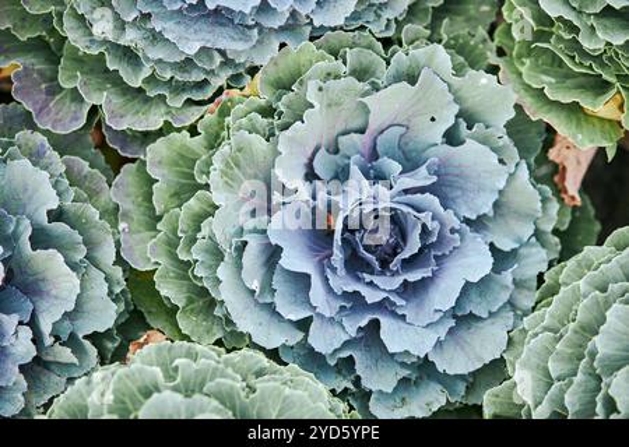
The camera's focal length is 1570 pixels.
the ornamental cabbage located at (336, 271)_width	315mm
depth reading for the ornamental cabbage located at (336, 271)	1109mm
